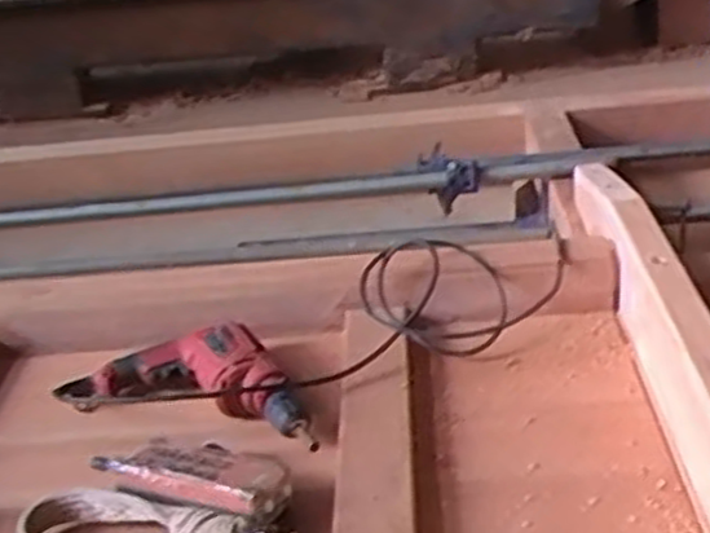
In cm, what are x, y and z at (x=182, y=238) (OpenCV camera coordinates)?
(-27.8, -4.5, 152.9)

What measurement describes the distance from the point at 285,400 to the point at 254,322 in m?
0.199

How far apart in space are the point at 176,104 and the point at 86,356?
133.5cm

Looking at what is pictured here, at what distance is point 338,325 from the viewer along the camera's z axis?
1.152 metres

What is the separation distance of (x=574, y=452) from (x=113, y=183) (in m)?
1.028

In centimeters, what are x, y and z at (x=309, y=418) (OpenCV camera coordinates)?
(-4.7, 15.9, 98.5)

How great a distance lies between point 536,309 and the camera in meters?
1.083

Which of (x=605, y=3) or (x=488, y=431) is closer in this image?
(x=488, y=431)

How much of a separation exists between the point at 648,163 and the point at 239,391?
2.972ft

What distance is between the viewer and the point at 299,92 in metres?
2.388

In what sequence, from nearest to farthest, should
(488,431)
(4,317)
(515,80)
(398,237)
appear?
(488,431), (4,317), (398,237), (515,80)

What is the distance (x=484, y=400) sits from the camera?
1040 millimetres

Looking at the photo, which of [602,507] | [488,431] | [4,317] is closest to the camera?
[602,507]

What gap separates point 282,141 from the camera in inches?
69.63

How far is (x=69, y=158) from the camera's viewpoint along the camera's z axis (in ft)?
5.249

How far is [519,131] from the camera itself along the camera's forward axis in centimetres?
186.9

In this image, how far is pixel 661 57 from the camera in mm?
2681

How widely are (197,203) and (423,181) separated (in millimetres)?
369

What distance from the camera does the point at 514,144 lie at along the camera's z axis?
1.852 m

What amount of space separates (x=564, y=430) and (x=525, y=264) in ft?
0.799

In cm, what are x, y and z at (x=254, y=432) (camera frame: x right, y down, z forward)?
(-10.9, 17.9, 101.7)

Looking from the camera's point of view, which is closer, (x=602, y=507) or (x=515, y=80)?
(x=602, y=507)

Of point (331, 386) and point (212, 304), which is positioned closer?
point (331, 386)
